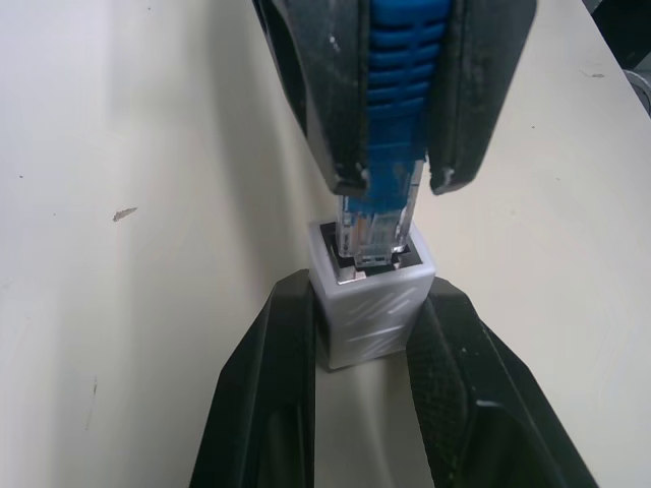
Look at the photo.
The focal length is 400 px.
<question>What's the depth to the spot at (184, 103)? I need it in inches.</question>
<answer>It's about 5.4 inches away.</answer>
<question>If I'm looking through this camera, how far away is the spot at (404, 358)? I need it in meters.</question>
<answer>Estimated at 0.093 meters.</answer>
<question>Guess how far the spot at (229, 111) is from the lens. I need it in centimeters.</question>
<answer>About 13.5 centimeters from the camera.</answer>
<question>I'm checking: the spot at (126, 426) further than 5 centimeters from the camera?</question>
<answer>Yes</answer>
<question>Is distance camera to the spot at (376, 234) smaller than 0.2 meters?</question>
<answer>Yes</answer>
